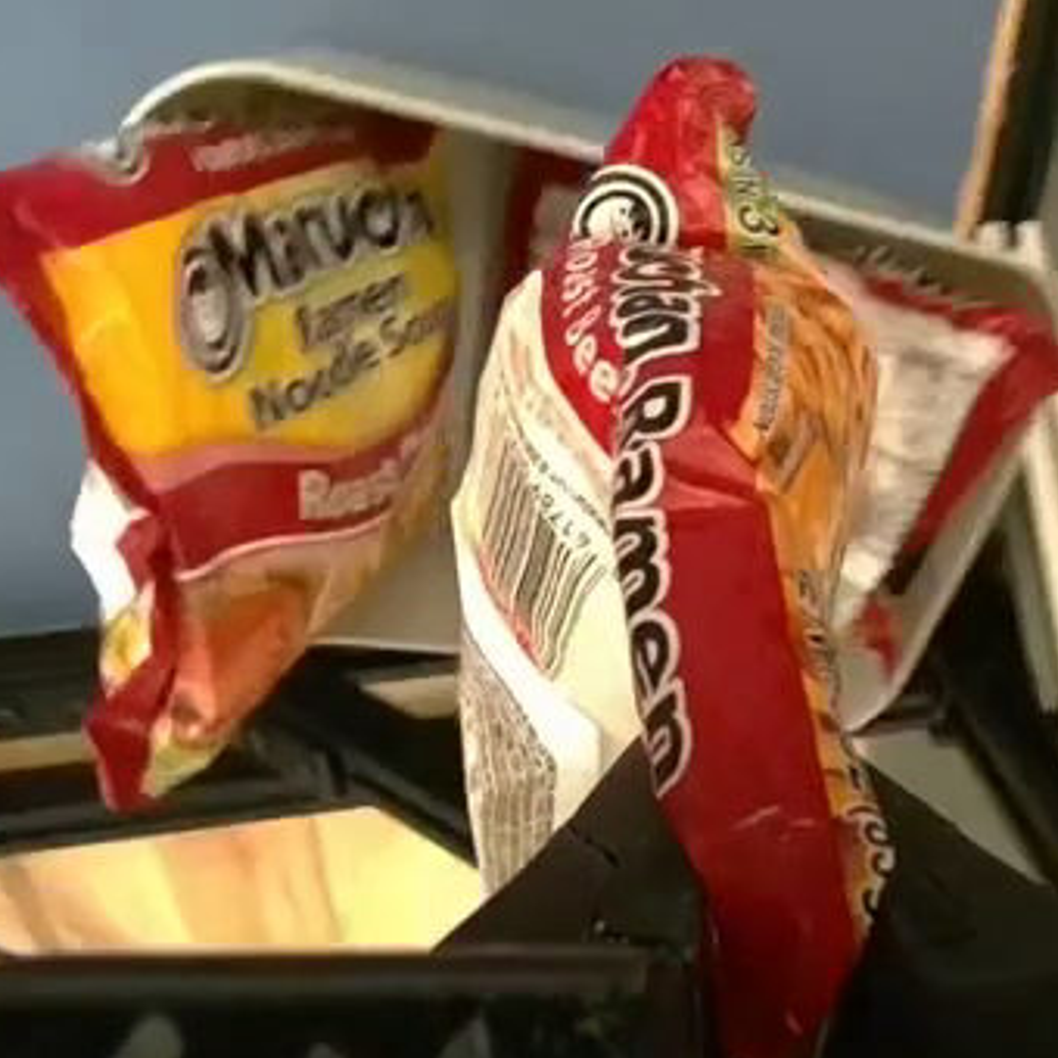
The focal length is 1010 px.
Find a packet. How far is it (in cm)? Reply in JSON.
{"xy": [216, 259], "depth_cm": 16.0}
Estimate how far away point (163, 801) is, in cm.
32.4
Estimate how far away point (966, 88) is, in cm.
26.4
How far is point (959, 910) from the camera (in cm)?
6.2
